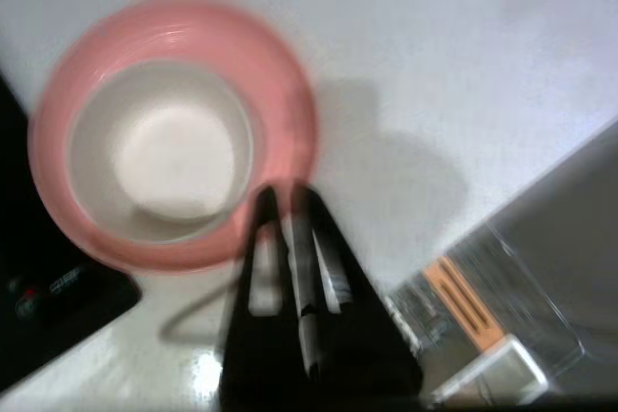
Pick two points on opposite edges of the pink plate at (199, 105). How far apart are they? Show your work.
Actual size: about 20.2 cm
Edges: (73, 241), (270, 30)
Size in the image = sqrt((270 - 73)^2 + (241 - 30)^2) = 289 px
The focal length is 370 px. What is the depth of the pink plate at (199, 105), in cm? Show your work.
Depth = focal length * actual size / size in the image = 370 * 20.2 / 289 = 25.9 cm
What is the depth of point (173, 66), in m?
0.278
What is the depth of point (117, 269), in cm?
26.9
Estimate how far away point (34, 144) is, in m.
0.254
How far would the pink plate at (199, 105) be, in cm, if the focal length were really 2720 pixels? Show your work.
Depth = focal length * actual size / size in the image = 2720 * 20.2 / 289 = 190.1 cm
